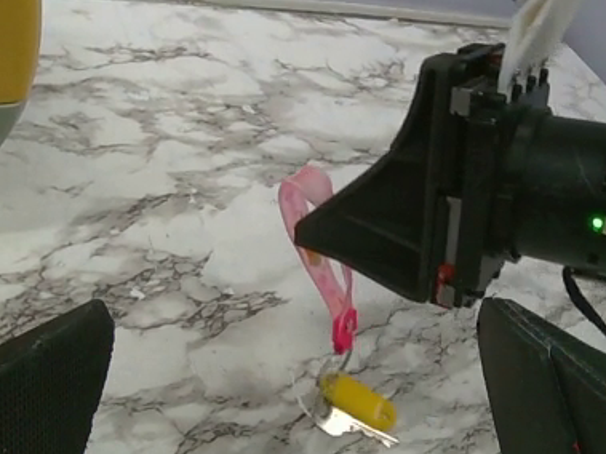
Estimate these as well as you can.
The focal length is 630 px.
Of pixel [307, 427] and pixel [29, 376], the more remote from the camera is pixel [307, 427].
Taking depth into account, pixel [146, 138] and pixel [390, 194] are 242 millimeters apart.
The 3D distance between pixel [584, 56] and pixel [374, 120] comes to 463 millimeters.
